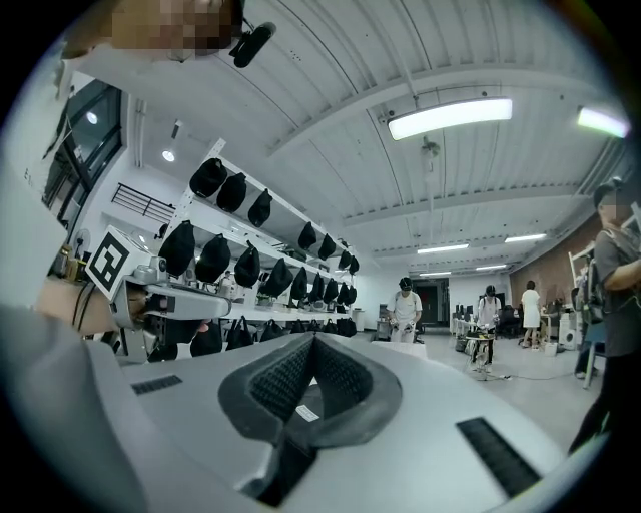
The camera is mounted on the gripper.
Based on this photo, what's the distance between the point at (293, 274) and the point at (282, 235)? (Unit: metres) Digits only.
0.60
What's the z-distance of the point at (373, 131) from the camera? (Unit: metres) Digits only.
1.32
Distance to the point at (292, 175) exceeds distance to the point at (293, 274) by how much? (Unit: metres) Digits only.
0.82
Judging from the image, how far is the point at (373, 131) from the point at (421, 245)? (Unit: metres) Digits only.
3.56
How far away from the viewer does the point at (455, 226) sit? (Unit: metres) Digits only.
2.65
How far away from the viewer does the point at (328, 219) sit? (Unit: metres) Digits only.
3.22
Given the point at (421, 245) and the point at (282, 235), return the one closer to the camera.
point at (282, 235)
